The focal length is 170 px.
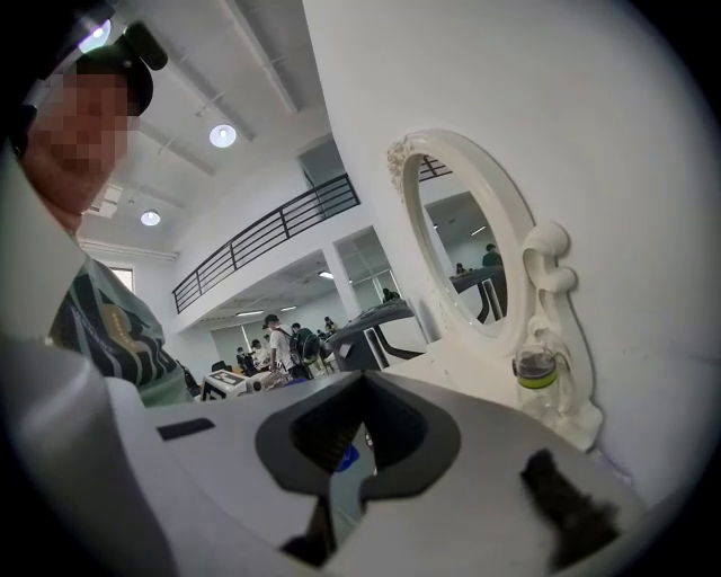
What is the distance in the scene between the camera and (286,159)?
3.145 metres

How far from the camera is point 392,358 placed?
1.034 metres

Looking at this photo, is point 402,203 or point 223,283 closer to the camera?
point 402,203

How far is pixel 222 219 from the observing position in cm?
335.2

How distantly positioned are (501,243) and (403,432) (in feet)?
0.921

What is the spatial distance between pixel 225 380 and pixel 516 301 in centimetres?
49.3

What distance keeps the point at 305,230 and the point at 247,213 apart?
174.1 cm

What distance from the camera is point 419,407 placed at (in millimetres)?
62

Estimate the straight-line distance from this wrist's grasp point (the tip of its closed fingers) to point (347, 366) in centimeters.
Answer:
109.2

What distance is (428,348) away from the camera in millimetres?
788

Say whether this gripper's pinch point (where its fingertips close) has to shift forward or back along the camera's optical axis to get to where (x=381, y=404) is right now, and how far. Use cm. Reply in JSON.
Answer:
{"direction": "back", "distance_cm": 2.4}

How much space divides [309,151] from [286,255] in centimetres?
248.7

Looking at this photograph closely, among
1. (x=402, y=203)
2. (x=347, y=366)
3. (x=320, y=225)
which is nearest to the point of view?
(x=402, y=203)

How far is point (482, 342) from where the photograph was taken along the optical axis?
0.433 m

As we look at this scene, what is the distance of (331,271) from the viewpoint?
2.859 metres

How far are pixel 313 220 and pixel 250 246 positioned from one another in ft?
5.048

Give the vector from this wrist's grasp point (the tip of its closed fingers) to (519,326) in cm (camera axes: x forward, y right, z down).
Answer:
(12.3, 28.0, 1.6)

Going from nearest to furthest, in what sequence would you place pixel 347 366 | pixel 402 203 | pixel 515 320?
pixel 515 320 → pixel 402 203 → pixel 347 366

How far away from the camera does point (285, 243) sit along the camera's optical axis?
3.014 m

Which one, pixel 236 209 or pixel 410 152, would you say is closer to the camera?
pixel 410 152

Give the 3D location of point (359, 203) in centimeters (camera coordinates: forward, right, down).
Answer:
(292.8, -5.1, -151.7)

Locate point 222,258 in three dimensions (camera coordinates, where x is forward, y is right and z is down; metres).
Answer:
(3.353, -3.334, -0.660)

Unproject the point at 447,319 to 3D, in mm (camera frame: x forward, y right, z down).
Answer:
(665, 357, 139)

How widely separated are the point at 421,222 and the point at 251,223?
3.915 meters

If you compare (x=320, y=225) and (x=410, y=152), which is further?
(x=320, y=225)

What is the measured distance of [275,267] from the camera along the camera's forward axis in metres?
3.034

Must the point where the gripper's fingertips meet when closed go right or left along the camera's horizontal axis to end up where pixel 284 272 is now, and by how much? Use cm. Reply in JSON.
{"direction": "left", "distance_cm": 154.8}
